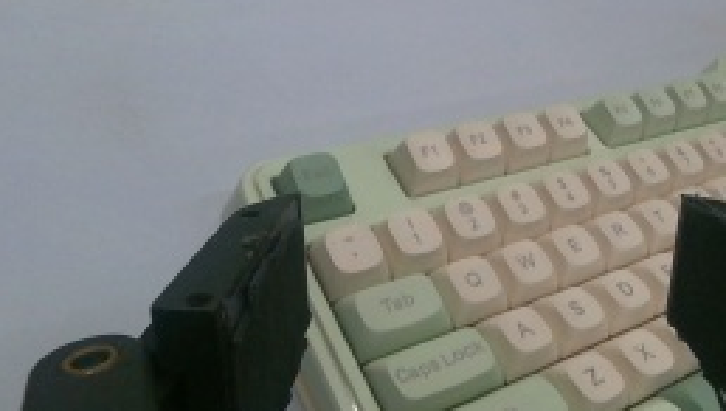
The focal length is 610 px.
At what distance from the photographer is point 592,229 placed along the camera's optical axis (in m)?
0.19

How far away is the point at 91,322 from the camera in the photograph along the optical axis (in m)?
0.18

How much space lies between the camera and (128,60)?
0.899ft

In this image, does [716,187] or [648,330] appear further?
[716,187]

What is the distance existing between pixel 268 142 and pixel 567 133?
0.375 ft

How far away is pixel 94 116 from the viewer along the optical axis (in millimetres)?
246

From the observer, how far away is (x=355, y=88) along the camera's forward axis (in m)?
0.28

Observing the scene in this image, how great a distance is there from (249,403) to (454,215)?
0.11 metres

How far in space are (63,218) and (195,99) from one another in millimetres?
76

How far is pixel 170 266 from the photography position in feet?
0.65

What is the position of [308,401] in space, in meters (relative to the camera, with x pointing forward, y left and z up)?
(0.162, 0.014, -0.052)

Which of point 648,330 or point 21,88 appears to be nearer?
point 648,330

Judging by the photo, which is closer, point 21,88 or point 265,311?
point 265,311

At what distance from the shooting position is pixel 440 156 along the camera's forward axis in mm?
192

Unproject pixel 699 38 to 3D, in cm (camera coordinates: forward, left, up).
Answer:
(36.2, -20.9, 10.5)

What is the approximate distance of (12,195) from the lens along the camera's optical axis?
213 millimetres

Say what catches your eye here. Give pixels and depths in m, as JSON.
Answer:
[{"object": "keyboard", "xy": [536, 274], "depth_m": 0.171}]

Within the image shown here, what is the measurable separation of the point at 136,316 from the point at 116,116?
0.10m
